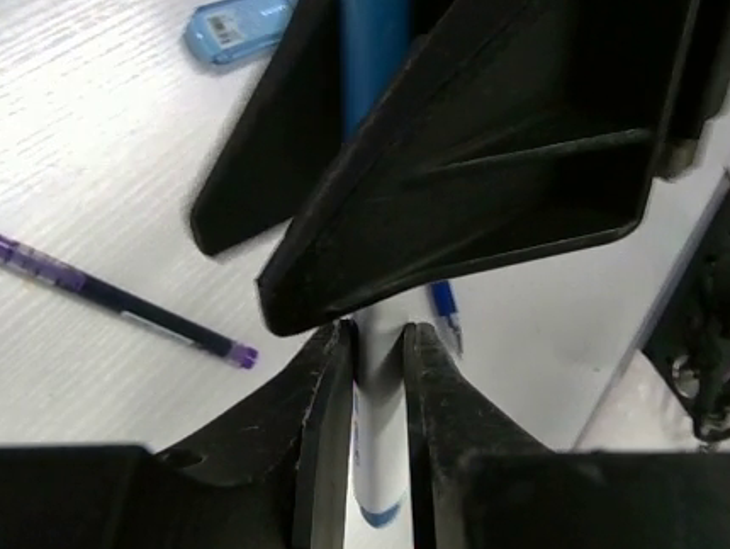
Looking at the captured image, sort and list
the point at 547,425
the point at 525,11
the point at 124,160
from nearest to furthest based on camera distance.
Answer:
the point at 525,11 → the point at 124,160 → the point at 547,425

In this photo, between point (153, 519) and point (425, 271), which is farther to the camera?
point (425, 271)

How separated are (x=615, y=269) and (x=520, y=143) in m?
0.345

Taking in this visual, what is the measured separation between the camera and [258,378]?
11.68 inches

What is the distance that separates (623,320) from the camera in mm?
432

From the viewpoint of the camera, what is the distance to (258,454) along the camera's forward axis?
0.077 meters

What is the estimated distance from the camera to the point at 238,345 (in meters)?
0.289

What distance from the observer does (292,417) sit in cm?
9.1

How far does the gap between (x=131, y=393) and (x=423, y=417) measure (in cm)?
20.7

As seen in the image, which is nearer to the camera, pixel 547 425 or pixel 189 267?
pixel 189 267

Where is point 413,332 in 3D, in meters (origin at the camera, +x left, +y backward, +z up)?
(-0.010, -0.133, -0.011)

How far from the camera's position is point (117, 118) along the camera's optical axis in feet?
0.932

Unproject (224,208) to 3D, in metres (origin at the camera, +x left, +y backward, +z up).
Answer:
(0.029, -0.142, 0.014)

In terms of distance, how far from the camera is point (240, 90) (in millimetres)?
316

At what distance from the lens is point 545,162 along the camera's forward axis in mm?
132

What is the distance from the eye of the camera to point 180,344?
28.2cm

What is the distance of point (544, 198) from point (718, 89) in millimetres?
40

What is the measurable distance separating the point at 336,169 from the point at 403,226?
0.017 metres

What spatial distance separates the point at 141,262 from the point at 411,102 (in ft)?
0.659

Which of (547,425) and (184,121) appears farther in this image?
(547,425)

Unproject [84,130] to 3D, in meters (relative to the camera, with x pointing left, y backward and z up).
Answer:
(0.115, -0.276, 0.059)

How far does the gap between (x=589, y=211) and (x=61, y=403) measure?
0.685 ft

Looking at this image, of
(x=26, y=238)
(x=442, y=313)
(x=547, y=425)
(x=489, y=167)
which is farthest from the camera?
(x=547, y=425)
